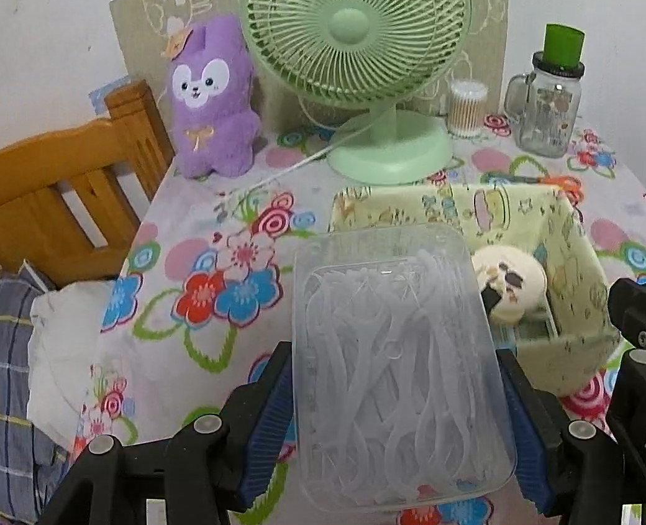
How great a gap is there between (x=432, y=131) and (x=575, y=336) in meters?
0.382

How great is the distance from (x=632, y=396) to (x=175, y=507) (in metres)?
0.091

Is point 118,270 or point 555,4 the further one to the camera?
point 118,270

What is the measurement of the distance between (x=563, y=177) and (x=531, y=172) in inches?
1.85

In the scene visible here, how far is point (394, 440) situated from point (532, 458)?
1.60 inches

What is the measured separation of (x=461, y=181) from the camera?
1.458 ft

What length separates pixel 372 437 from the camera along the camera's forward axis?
0.324 ft

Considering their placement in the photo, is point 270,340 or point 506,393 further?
point 270,340

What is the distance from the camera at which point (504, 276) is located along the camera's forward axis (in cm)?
29.4

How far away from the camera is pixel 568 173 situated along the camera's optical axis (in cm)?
42.9

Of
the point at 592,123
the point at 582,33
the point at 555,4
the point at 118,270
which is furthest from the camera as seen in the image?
the point at 118,270

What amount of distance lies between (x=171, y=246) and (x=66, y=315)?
0.229 meters

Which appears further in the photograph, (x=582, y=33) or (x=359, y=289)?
(x=582, y=33)

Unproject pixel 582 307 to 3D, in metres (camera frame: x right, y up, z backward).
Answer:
(0.188, -0.035, -0.232)

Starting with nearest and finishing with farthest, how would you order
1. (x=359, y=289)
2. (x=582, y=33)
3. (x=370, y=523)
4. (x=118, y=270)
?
(x=359, y=289) < (x=370, y=523) < (x=582, y=33) < (x=118, y=270)

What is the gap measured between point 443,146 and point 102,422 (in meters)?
0.520

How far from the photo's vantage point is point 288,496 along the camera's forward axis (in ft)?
0.812

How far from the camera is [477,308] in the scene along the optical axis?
0.110 m

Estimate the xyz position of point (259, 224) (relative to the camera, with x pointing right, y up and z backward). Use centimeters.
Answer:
(-7.6, 4.4, -44.9)

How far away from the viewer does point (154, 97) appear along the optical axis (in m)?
0.544

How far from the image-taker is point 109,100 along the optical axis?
0.496 metres

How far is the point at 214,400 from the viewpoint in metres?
0.310

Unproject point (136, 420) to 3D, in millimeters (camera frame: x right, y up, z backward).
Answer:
(-180, -145, -305)
